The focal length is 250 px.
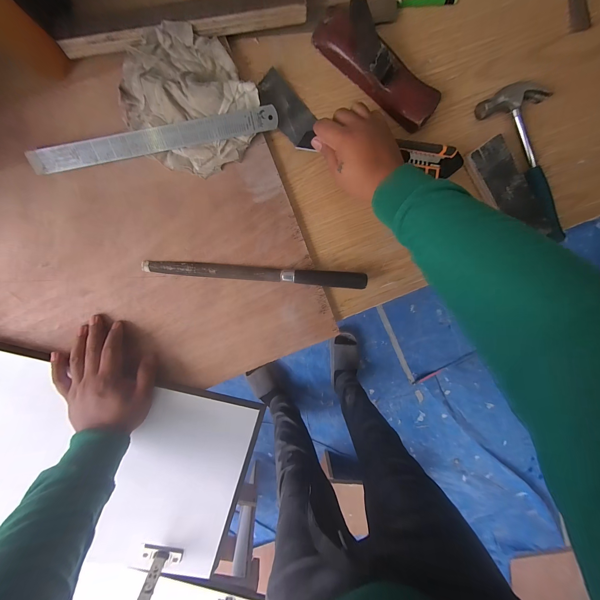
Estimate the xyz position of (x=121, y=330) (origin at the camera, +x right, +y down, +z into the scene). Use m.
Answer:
(-0.262, 0.045, 0.374)

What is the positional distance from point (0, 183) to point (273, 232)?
1.197 feet

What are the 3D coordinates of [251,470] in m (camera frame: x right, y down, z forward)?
(-0.209, 0.728, 1.088)

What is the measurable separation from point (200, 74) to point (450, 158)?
36.2cm

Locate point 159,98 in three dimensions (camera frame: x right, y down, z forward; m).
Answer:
(-0.178, -0.256, 0.324)

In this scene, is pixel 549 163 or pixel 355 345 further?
pixel 355 345

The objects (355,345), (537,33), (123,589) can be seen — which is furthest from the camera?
(355,345)

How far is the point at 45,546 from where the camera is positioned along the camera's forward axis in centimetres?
24.4

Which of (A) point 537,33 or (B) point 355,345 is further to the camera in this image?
(B) point 355,345

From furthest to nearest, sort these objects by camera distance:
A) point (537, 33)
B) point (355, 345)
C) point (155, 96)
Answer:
1. point (355, 345)
2. point (537, 33)
3. point (155, 96)

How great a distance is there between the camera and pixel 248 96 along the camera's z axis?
33.2 centimetres

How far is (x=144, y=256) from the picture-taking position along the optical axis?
0.370 m

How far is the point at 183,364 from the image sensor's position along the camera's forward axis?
39.5 cm

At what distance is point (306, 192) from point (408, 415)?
1111 millimetres

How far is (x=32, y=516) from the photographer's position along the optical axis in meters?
0.253

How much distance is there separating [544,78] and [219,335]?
0.644 metres

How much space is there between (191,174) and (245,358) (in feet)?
0.926

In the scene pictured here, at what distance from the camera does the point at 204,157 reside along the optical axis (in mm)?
352

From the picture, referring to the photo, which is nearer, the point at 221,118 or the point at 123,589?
the point at 221,118

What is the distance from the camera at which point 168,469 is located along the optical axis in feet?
2.022

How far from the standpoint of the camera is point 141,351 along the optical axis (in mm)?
377

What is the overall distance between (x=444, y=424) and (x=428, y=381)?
0.236 meters

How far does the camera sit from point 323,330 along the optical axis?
406 mm
